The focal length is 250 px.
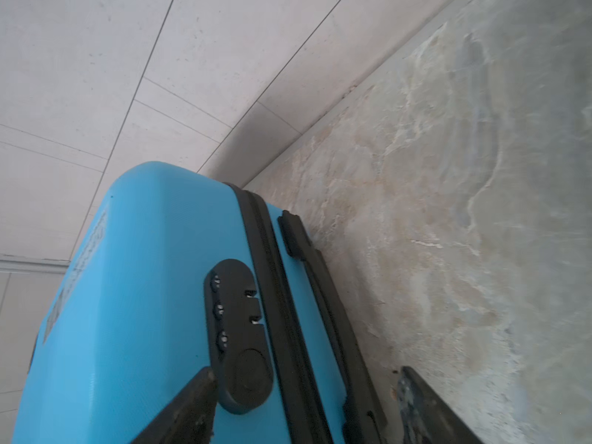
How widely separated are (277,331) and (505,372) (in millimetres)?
162

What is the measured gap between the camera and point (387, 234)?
249mm

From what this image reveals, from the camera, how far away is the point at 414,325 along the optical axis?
21.2cm

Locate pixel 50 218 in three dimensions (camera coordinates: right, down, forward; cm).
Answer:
(-50.5, -0.7, 52.6)

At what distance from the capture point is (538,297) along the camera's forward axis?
161mm

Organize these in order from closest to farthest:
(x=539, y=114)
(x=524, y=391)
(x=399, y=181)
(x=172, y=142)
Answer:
1. (x=524, y=391)
2. (x=539, y=114)
3. (x=399, y=181)
4. (x=172, y=142)

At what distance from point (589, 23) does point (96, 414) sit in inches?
15.12

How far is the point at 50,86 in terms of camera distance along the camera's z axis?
30.7 cm

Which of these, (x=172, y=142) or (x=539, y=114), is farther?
(x=172, y=142)

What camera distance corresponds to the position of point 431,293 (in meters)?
0.208

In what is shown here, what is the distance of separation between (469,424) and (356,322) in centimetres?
11.2

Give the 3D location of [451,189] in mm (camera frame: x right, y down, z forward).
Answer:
(136, -26, 215)

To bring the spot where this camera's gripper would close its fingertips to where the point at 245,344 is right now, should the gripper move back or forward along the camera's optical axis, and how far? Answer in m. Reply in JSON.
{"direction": "forward", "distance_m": 0.065}

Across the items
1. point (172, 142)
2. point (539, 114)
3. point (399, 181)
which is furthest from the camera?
point (172, 142)

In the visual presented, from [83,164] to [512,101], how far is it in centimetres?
55.6

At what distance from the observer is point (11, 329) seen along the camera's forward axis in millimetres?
620

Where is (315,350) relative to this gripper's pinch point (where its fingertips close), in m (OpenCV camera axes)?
(0.015, 0.041, 0.104)

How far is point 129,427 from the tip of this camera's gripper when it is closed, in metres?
0.099

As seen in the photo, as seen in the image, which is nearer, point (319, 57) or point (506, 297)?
point (506, 297)

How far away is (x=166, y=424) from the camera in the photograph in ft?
0.210

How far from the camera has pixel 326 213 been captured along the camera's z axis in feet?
1.033

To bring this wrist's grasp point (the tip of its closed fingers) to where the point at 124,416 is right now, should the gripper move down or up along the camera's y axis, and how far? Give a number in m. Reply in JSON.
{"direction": "down", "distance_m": 0.038}

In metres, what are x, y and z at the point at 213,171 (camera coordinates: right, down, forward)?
(-0.152, -0.084, 0.469)

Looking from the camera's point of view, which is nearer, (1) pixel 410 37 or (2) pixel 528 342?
(2) pixel 528 342

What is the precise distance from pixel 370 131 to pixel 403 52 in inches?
3.35

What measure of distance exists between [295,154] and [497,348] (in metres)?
0.312

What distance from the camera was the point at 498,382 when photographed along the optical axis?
0.540 ft
